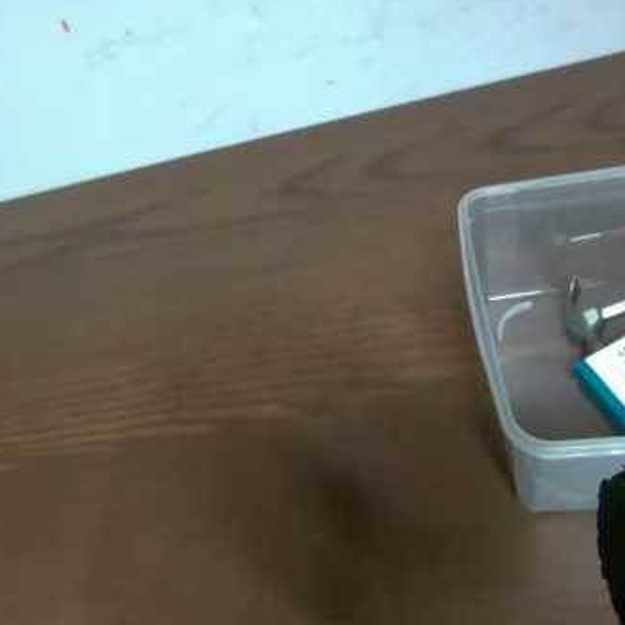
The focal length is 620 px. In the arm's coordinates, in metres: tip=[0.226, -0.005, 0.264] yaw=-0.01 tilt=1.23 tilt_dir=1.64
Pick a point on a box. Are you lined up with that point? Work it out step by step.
Box: pixel (610, 225)
Spot straight below the gripper: below the picture
Gap right in the picture ≈ 0.165 m
Gap up in the picture ≈ 0.267 m
Picture right, in the arm's axes = (cos(yaw), sin(yaw)) = (cos(-0.01), sin(-0.01)) = (1.000, -0.010)
Picture up, in the arm's axes = (-sin(yaw), cos(yaw)) = (0.010, 1.000)
Move = gap right * picture right + gap up * picture up = 0.165 * (1.000, -0.010) + 0.267 * (0.010, 1.000) = (0.168, 0.265) m
Target = tip + move = (0.226, -0.005) + (0.168, 0.265) = (0.394, 0.260) m
Length of the move = sqrt(0.168^2 + 0.265^2) = 0.314 m
Lined up (within 0.02 m)? 0.314 >= 0.02, so no
